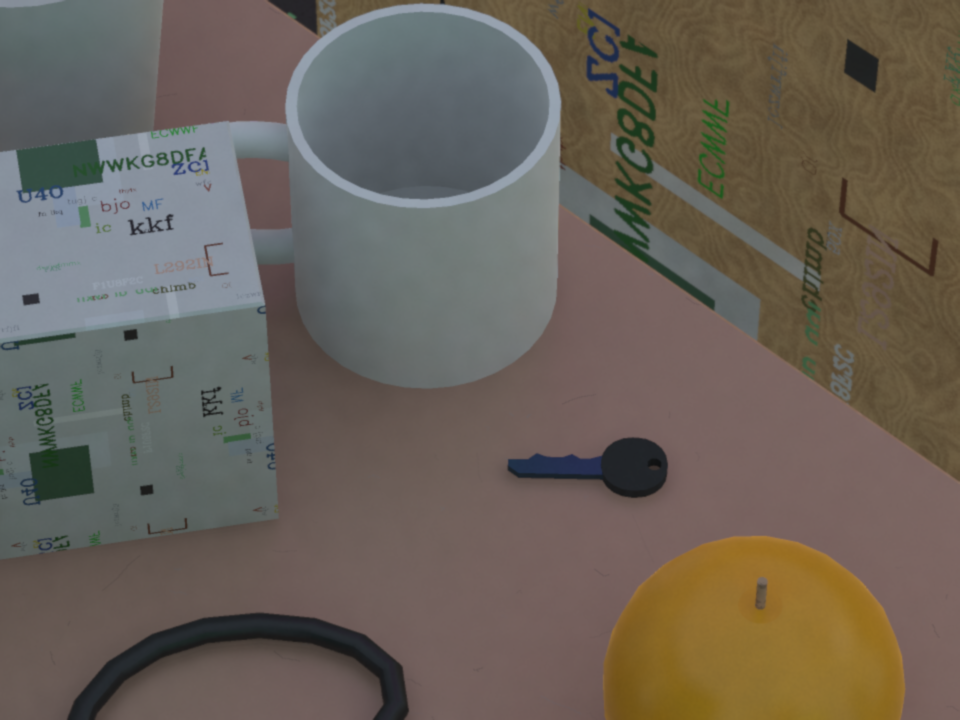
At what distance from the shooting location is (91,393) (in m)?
1.086

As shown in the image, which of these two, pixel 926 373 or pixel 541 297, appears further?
pixel 926 373

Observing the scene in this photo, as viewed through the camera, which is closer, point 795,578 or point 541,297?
point 795,578

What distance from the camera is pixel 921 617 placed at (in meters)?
1.122

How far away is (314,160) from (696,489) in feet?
0.451

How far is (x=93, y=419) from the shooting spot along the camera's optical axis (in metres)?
1.094

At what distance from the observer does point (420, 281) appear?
44.68 inches

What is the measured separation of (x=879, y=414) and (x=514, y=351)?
0.641 meters

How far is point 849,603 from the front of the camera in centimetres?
104.7

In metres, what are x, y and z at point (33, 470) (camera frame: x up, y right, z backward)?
(-0.029, -0.116, -1.106)

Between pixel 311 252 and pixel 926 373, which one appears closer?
pixel 311 252

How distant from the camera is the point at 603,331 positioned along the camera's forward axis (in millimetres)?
1184

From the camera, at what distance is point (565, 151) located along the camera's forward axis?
1847mm

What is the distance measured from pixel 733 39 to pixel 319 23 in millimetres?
289

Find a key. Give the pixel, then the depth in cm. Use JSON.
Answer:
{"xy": [610, 467], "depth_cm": 114.9}

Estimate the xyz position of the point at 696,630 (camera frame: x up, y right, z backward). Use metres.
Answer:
(-0.066, 0.053, -1.038)

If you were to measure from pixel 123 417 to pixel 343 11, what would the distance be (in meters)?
0.833

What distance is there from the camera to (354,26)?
115.2cm
